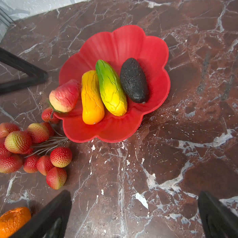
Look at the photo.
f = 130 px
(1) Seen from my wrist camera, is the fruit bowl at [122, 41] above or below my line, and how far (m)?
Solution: 0.099 up
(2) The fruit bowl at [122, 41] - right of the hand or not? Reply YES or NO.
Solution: NO
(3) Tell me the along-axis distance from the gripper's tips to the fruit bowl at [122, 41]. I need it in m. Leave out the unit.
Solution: 0.290
